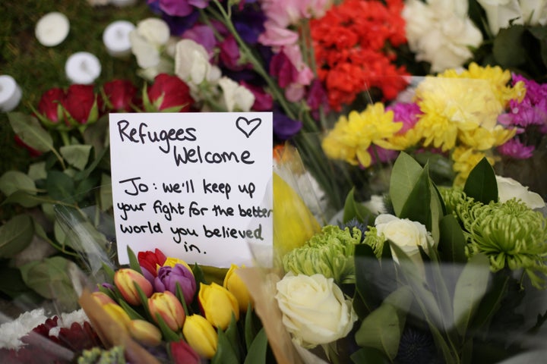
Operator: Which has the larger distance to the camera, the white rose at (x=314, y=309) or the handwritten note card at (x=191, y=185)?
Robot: handwritten note card
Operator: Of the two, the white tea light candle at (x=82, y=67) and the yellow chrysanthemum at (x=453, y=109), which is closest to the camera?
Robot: yellow chrysanthemum
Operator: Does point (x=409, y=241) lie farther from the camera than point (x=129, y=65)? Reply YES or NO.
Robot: NO.
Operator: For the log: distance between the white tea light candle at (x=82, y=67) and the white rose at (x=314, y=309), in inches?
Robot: 21.7
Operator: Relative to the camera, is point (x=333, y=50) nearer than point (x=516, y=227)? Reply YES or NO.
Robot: NO.
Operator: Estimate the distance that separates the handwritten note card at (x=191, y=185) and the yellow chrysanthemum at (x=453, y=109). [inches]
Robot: 9.9
